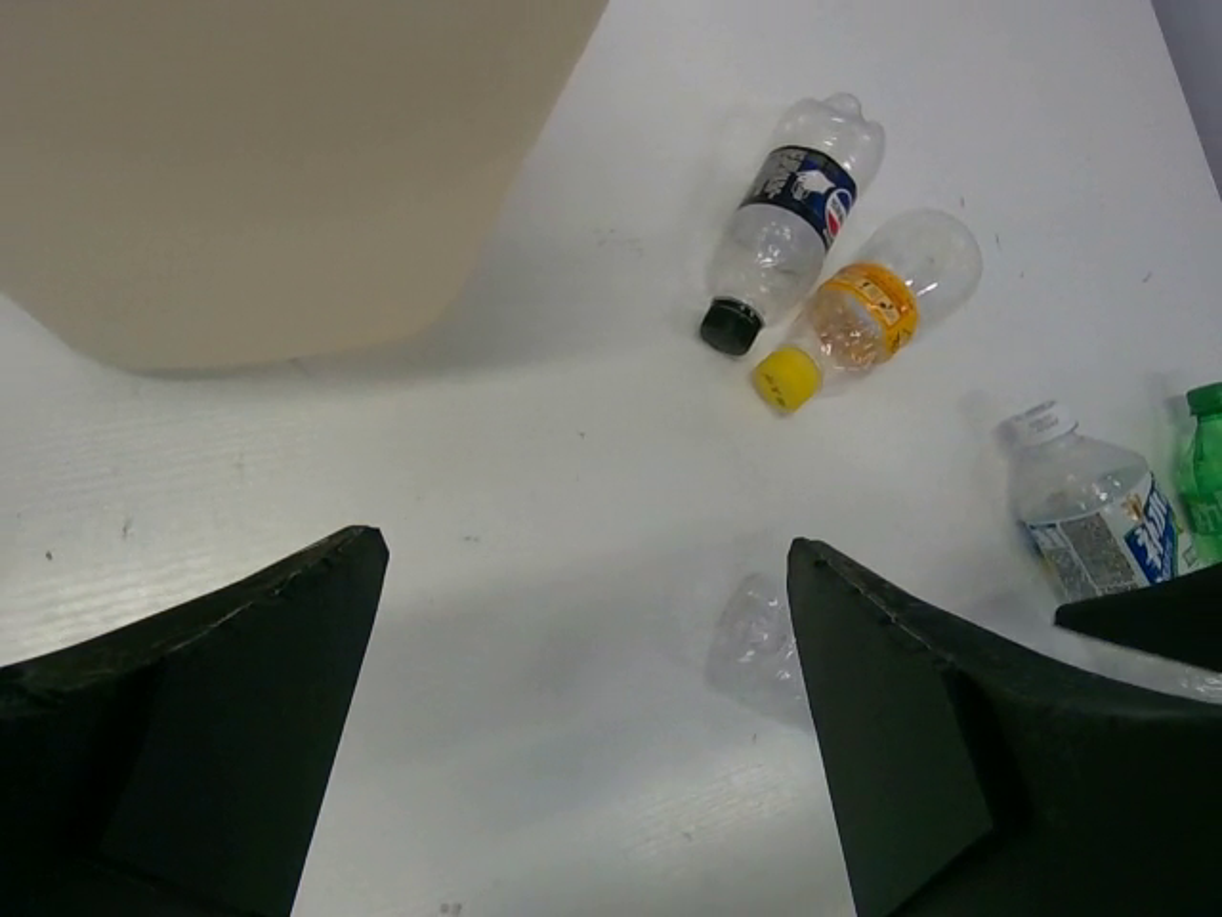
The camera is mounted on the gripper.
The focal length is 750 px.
the bottle at pixel (825,157) width across: 5.1 cm
the bottle at pixel (825,157) span: 15.5 cm
depth of the bottle at pixel (825,157): 39.7 cm
